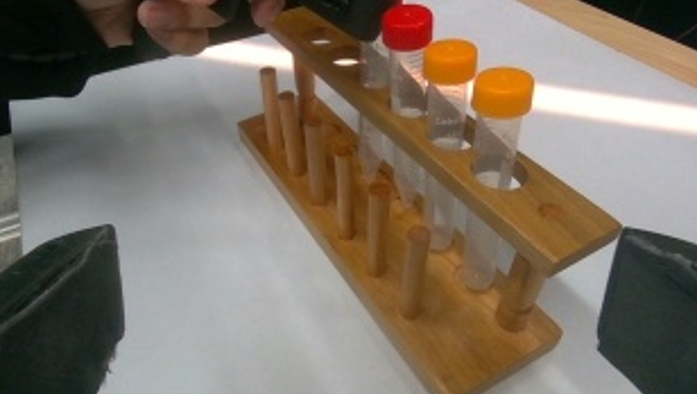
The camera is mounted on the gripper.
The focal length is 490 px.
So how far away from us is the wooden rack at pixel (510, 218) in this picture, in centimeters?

18.8

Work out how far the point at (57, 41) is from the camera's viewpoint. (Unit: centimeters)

27.3

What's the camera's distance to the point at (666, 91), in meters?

0.409

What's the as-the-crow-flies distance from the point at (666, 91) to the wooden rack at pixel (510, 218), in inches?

12.0

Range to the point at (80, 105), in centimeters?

40.6

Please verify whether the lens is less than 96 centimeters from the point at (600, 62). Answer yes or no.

yes

